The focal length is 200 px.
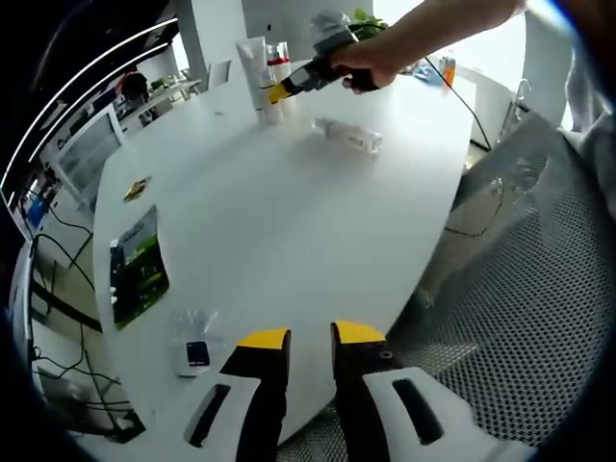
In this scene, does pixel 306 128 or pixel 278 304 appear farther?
pixel 306 128

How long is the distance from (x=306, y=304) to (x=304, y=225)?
80mm

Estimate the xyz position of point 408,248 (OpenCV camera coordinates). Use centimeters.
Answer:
(9.2, 1.7, 17.9)

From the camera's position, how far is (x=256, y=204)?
0.227 metres

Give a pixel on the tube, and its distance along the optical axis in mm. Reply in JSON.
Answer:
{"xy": [255, 67], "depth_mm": 268}

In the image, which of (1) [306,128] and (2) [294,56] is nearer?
(1) [306,128]

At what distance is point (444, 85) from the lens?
63.1cm

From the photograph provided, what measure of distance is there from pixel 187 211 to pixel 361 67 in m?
0.316

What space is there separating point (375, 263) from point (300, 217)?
0.089m

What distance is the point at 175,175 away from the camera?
0.293 m

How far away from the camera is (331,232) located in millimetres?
196

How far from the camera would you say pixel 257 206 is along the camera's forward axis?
0.225 m

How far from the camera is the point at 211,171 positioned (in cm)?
28.1

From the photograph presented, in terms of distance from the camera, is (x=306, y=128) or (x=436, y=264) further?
(x=306, y=128)

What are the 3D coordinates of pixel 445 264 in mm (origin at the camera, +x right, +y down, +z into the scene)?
(132, 33, 170)

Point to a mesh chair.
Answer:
(539, 317)

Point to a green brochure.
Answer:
[137,269]

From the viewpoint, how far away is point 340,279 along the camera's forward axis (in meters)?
0.168

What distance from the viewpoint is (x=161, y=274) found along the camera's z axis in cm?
17.7

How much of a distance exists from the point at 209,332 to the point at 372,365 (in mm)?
143
